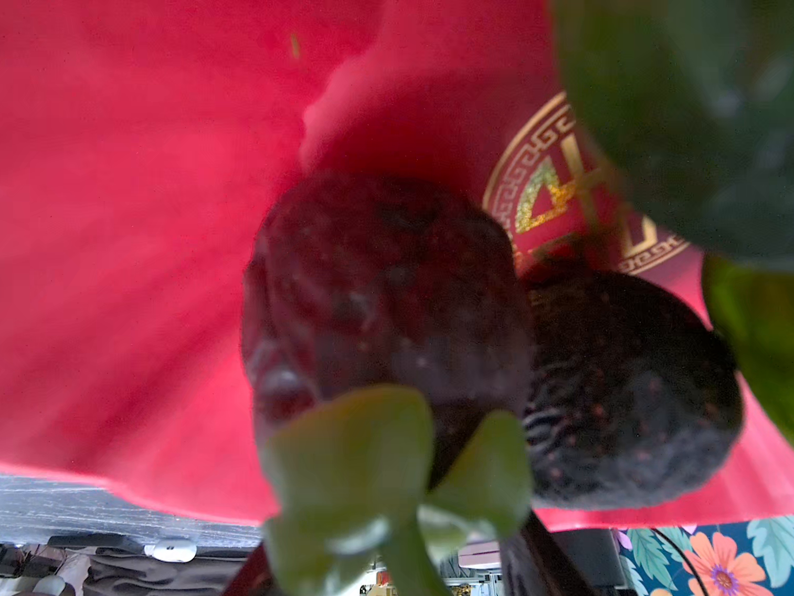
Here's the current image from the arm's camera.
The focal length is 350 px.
side shift to align with the dark avocado at <631, 393>: right: 1.7 in
vertical aim offset for the dark avocado at <631, 393>, gripper frame: up: 1.7 in
